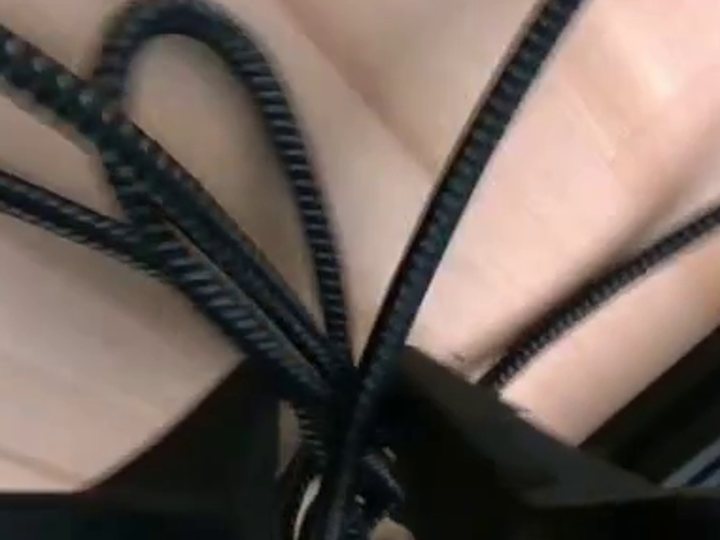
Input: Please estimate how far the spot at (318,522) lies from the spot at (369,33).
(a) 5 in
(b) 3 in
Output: b
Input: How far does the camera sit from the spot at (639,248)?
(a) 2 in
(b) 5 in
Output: b
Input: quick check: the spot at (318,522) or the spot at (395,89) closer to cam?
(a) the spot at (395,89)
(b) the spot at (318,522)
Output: a
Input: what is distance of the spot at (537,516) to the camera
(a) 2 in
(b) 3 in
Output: a
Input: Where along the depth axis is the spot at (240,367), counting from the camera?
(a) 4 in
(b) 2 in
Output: a
